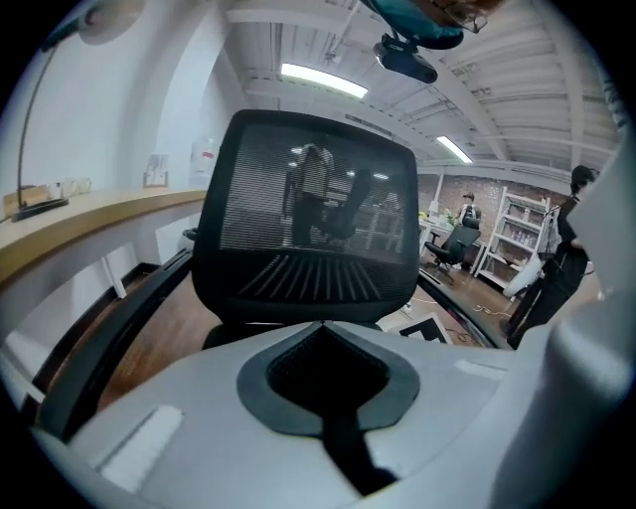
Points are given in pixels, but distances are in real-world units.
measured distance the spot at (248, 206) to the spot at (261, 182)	5 cm
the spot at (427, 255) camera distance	265 cm
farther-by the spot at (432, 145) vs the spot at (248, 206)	263 cm
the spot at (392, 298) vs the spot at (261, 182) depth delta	7 cm
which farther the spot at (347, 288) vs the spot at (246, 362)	the spot at (347, 288)
